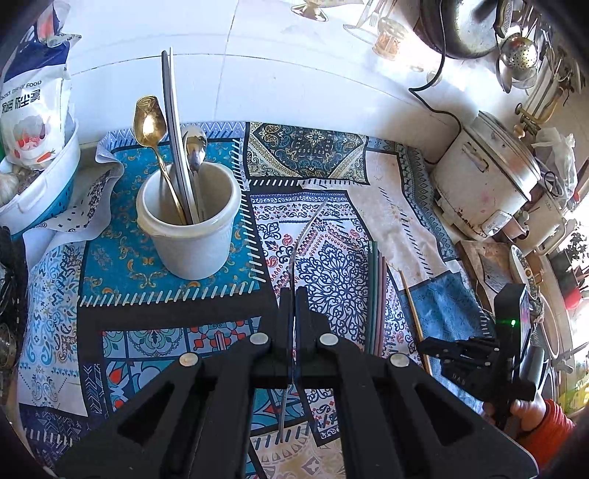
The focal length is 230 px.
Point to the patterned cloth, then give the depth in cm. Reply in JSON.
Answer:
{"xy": [165, 265], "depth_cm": 21.0}

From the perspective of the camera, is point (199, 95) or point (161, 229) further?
point (199, 95)

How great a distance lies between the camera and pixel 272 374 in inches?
2.67

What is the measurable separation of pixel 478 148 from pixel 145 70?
0.616 m

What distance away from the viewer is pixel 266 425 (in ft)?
0.517

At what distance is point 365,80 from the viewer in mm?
310

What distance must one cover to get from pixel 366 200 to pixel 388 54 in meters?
0.276

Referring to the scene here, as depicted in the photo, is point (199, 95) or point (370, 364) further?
point (199, 95)

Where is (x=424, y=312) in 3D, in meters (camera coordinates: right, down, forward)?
(0.195, 0.113, 0.287)

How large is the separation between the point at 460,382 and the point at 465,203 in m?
0.404

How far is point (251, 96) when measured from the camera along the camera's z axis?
0.963 feet

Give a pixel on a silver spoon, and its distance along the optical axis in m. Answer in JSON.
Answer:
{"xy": [194, 146], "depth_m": 0.193}

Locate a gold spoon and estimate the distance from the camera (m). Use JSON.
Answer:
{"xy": [148, 122], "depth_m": 0.146}

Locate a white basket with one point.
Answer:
(48, 186)

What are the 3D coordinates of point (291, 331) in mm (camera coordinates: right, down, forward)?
(-1, 38, 87)

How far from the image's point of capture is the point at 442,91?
0.340m

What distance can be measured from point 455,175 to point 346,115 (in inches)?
11.46

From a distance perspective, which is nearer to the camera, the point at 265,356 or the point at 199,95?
the point at 265,356

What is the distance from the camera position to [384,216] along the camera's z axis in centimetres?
38.4

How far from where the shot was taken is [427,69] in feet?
0.958

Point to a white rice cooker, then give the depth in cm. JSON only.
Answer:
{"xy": [485, 181], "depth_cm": 34.3}

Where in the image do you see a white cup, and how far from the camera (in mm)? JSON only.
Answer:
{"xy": [189, 217], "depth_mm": 202}

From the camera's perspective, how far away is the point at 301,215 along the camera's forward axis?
324 millimetres
